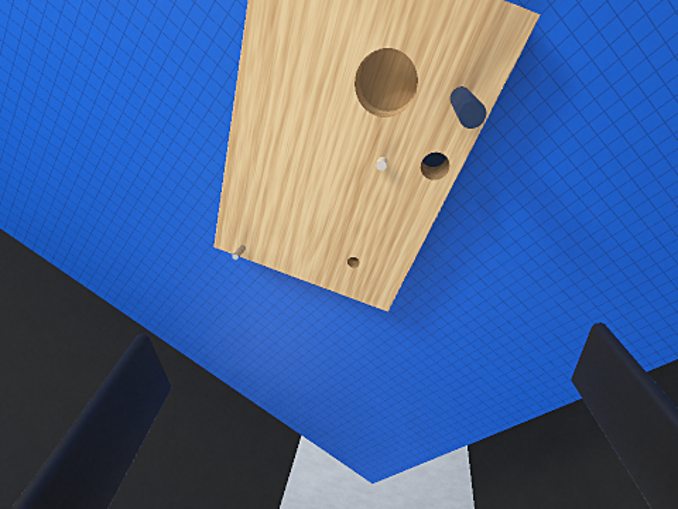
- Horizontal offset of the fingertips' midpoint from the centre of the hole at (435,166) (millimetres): 23 mm
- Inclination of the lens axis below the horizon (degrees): 58°
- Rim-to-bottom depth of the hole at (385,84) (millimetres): 20 mm
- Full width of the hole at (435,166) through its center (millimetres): 16 mm
